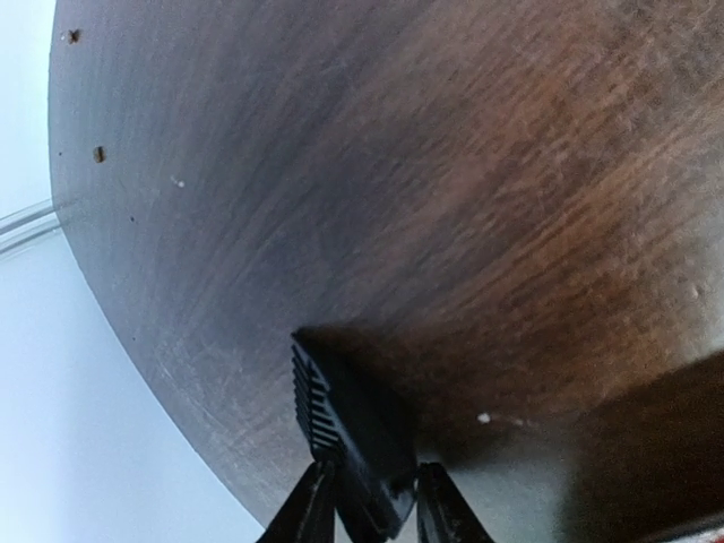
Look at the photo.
Input: Report the depth value at pixel (287, 382). (in inches) Just the number.
Output: 4.7
Input: How much larger is the depth of pixel (241, 263) than that of pixel (301, 83) in inches? Just the number.
Output: 1.5
Input: I want the depth gap: how far behind pixel (582, 424) is pixel (181, 225) in inches? Just the number.
Output: 2.2
Input: Along the viewing direction, how far away is the black comb located at (351, 419) in inches? Just the number.
Output: 3.2
Input: Tell me the distance between the black comb located at (351, 419) and pixel (301, 83). (in inches) Just the number.
Output: 2.8
Input: Depth estimate for pixel (332, 54), please. (in inches) Just the number.
Output: 2.4
Input: What depth would a depth sensor at the camera report for pixel (393, 152) in inches? Just the number.
Output: 2.5
